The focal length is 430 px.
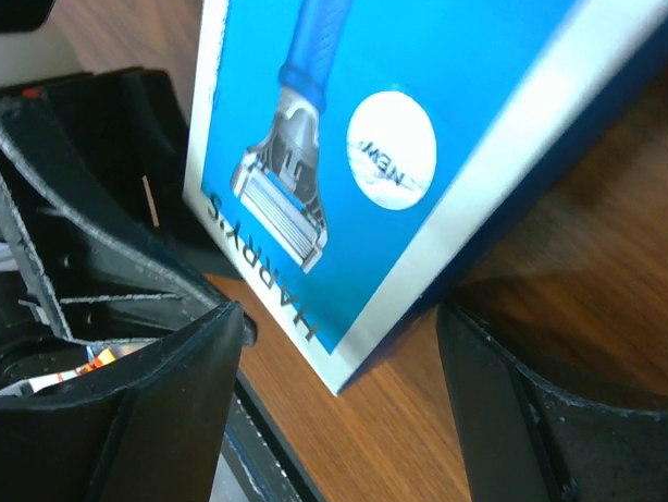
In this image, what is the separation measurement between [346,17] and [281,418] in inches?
10.21

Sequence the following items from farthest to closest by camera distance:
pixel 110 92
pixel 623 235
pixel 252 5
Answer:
1. pixel 110 92
2. pixel 252 5
3. pixel 623 235

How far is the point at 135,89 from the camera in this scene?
0.190 meters

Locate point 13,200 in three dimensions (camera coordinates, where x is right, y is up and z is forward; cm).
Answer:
(-11.1, 1.7, 14.9)

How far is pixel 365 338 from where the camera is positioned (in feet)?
0.430

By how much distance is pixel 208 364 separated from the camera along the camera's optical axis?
112 mm

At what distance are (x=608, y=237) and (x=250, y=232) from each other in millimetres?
115

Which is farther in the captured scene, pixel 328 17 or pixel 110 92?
pixel 110 92

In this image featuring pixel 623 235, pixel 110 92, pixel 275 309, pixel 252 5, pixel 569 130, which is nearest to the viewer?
pixel 569 130

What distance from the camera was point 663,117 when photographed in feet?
0.286

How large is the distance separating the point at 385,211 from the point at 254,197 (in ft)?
0.197

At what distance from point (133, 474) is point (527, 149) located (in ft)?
0.300

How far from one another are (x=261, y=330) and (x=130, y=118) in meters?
0.141

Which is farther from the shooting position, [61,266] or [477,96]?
[61,266]

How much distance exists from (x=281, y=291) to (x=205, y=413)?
58 millimetres

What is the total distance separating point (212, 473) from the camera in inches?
4.59

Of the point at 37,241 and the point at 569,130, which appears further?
the point at 37,241

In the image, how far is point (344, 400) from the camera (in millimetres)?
221

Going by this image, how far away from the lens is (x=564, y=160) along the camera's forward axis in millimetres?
94

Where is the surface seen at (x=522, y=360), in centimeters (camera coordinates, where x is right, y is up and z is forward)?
(4.0, -2.3, 8.9)

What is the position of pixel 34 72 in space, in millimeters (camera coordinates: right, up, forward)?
(-117, 70, 169)

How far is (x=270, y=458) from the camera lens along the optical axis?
0.328 metres

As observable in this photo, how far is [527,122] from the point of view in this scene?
0.255ft
